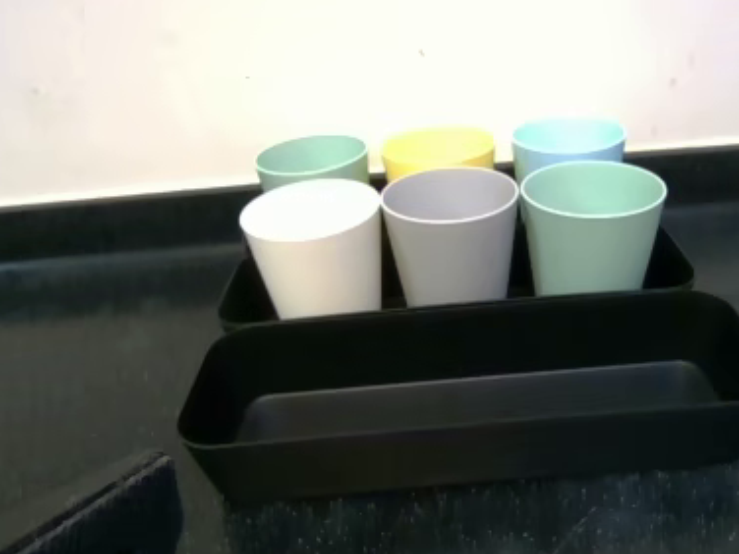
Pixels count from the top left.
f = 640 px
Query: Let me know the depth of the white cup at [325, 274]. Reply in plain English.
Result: The z-distance from the camera to the white cup at [325, 274] is 0.329 m.
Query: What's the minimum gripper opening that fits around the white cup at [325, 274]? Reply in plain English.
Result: For the white cup at [325, 274], the width is 0.065 m.
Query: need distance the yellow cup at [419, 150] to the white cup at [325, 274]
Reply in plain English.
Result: The yellow cup at [419, 150] and the white cup at [325, 274] are 0.124 m apart.
